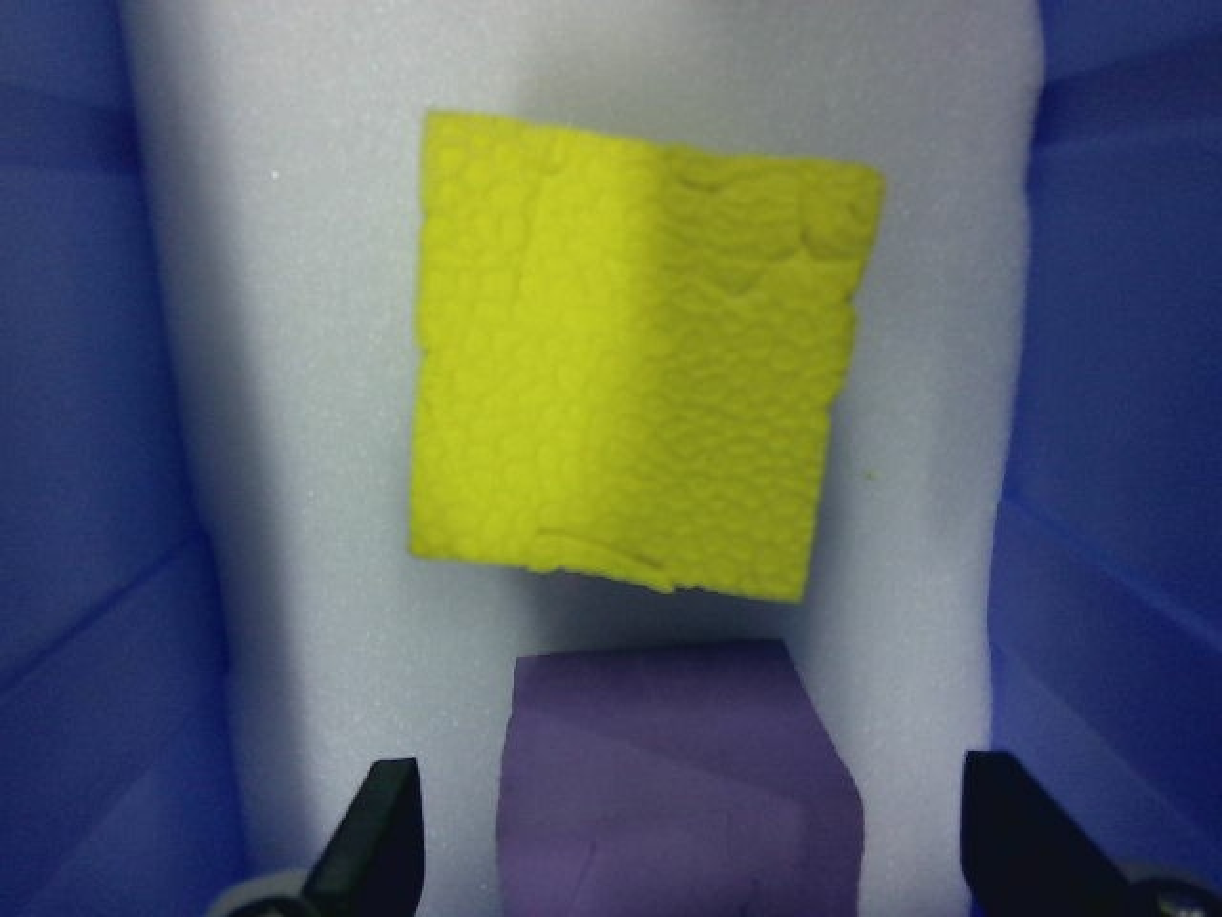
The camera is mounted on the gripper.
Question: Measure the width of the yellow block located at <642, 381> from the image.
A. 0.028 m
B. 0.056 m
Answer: B

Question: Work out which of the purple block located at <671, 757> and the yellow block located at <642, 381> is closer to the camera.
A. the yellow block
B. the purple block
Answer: A

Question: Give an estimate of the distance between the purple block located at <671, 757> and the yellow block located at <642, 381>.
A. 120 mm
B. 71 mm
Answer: B

